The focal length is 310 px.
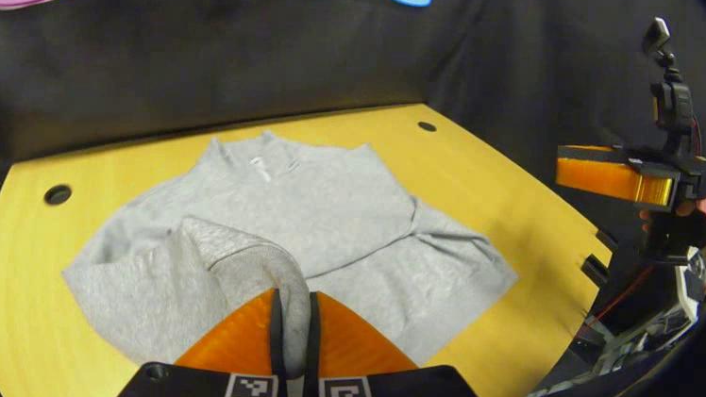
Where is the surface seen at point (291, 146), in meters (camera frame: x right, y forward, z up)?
(-0.108, 0.514, 0.103)

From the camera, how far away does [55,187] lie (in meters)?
0.296

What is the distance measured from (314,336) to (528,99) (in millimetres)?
1049

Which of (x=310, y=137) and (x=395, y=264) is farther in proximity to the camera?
(x=310, y=137)

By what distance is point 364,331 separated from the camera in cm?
10.8

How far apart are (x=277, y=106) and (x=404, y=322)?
488 mm

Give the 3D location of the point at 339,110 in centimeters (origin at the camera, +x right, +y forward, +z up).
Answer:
(-2.9, 69.5, 23.8)

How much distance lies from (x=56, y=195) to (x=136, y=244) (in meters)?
0.209

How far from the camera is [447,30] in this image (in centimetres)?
67.7

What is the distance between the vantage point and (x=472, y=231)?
0.421m

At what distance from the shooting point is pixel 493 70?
82.3 cm

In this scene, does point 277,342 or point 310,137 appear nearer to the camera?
point 277,342

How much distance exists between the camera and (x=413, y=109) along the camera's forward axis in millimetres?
824

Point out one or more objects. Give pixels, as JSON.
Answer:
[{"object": "desk", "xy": [18, 316]}]

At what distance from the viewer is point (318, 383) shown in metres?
0.072

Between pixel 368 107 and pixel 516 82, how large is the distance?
540 mm

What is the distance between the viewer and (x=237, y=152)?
47.2 cm

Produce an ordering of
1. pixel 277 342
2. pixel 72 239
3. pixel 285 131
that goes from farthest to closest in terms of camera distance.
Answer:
1. pixel 285 131
2. pixel 72 239
3. pixel 277 342
